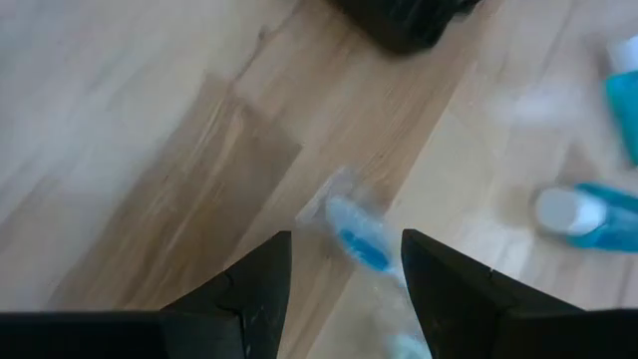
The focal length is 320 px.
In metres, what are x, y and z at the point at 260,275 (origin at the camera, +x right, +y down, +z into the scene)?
(-0.013, 0.021, 0.071)

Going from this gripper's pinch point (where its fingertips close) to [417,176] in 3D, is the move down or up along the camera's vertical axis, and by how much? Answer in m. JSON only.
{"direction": "up", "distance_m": 0.022}

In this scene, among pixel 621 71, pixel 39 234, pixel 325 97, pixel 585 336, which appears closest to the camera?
pixel 585 336

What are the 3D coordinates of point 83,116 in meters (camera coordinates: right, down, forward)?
(-0.066, -0.018, 0.088)

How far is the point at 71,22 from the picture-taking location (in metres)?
0.088

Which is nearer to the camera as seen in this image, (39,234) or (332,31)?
(39,234)

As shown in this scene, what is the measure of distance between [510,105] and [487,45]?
0.033 metres

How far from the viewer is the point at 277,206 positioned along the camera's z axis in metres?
0.111

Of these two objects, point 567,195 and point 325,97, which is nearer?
point 325,97

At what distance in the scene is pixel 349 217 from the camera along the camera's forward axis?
122 millimetres

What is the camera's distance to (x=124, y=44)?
93 millimetres

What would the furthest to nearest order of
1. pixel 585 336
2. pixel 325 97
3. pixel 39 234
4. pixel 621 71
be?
pixel 621 71, pixel 325 97, pixel 39 234, pixel 585 336

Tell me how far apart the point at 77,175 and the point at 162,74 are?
0.037m

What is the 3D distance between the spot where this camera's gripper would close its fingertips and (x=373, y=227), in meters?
0.020

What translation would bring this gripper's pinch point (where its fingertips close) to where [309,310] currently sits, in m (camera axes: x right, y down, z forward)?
(-0.014, 0.027, 0.005)

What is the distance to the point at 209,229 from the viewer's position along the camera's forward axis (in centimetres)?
10.2

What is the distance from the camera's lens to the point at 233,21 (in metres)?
0.107

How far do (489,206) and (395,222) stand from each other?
0.058 m

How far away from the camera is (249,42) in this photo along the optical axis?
0.109 metres

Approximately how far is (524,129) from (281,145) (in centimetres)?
13.7

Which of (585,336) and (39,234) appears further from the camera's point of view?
(39,234)

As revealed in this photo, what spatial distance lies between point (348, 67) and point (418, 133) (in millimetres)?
41

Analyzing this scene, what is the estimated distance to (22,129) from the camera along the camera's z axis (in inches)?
3.26

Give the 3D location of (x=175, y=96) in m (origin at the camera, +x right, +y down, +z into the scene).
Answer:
(-0.045, -0.027, 0.099)

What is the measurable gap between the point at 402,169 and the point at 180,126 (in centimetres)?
8.6

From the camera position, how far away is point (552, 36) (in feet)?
0.610

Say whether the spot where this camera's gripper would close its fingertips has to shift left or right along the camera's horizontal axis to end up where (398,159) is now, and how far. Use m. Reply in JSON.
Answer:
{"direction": "right", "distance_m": 0.022}
